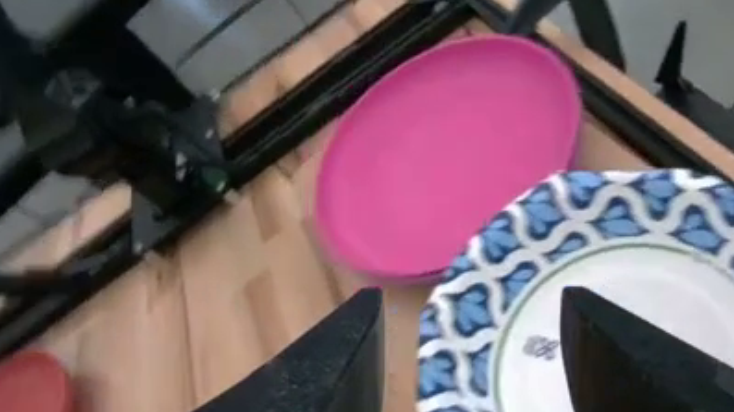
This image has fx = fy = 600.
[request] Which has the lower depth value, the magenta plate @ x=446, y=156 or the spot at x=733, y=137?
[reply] the magenta plate @ x=446, y=156
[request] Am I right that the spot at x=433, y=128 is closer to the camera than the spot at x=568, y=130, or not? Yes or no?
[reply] no
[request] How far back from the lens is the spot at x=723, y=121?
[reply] 79.2 cm
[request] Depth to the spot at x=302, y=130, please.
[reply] 63.2 cm
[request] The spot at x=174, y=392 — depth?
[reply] 51.7 cm
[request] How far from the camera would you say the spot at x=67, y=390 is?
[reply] 55.9 cm
